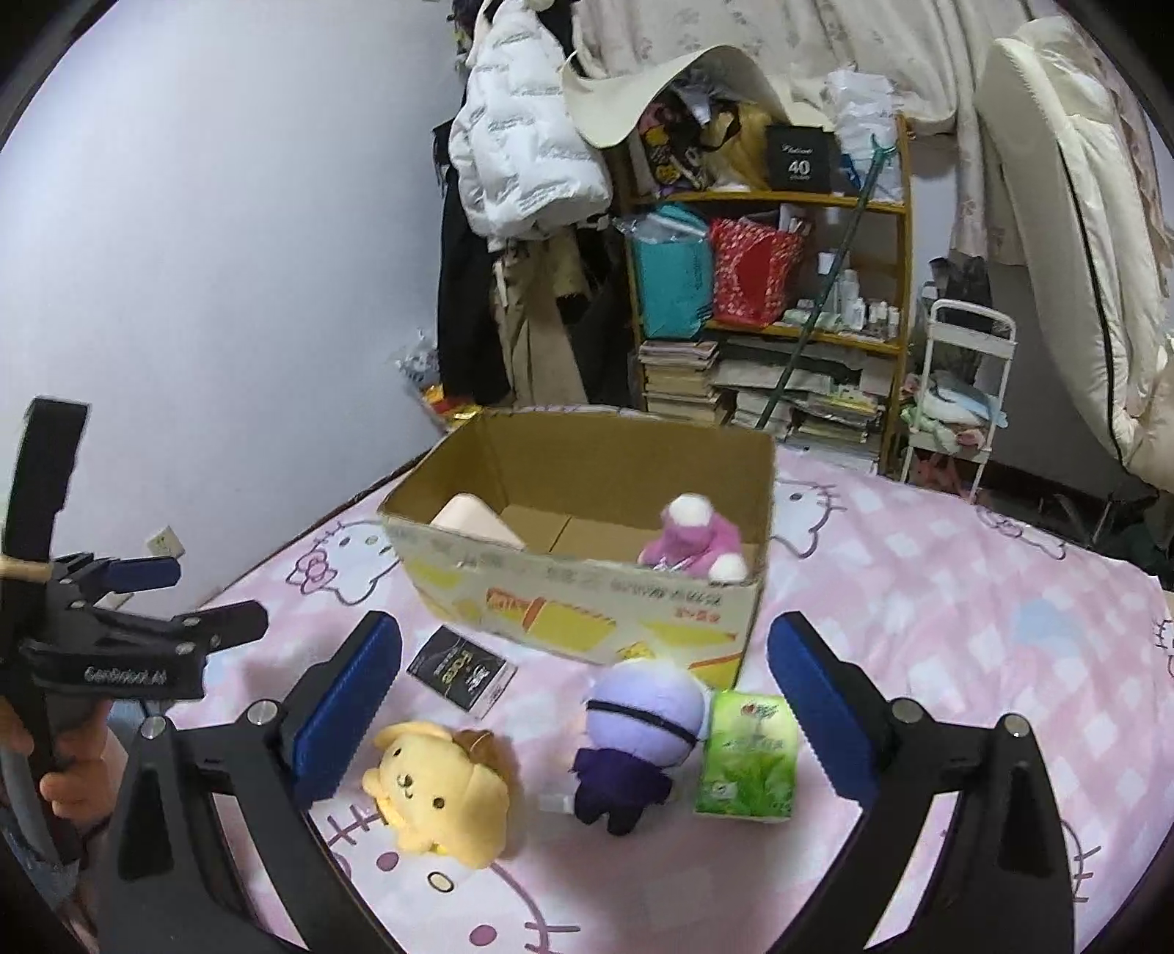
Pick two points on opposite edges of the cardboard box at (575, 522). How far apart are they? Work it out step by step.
True size ≈ 17.9 cm
Edges: (557, 654), (591, 413)
Apparent size = √((591 − 557)² + (654 − 413)²) = 243 px
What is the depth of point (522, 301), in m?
1.091
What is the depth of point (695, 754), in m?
0.229
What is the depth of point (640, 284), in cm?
102.2
